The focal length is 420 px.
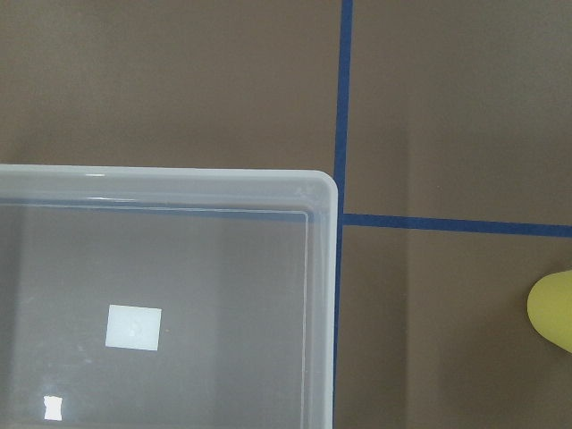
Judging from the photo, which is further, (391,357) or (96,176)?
(391,357)

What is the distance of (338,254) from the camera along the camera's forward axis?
0.358 metres

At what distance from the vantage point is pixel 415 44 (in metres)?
0.372

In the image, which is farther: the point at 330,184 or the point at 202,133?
the point at 202,133

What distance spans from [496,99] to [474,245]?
130 mm

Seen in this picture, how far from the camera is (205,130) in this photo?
1.218 feet

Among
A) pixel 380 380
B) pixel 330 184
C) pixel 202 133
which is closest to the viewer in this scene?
pixel 330 184

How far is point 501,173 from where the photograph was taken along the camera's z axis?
359 millimetres

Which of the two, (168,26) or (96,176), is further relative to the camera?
(168,26)

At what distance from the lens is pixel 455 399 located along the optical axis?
0.345 meters

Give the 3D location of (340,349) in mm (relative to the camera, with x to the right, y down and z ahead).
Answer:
(46, 112, 351)

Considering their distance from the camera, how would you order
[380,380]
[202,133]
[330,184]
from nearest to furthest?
[330,184] → [380,380] → [202,133]

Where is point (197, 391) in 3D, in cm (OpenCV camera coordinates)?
(-7.6, 14.7, 35.1)

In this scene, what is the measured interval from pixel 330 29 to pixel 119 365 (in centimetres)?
34.9

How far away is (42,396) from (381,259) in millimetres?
313

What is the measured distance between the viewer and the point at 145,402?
1.153 feet

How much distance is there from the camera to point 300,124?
1.211 ft

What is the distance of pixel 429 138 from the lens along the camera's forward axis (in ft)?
1.195

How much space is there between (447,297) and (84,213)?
1.061ft

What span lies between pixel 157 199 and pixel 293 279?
0.137 meters

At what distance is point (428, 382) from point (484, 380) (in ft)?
0.154

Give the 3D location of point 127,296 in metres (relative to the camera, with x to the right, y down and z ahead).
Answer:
(-0.138, 0.069, 0.360)

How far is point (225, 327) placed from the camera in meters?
0.355
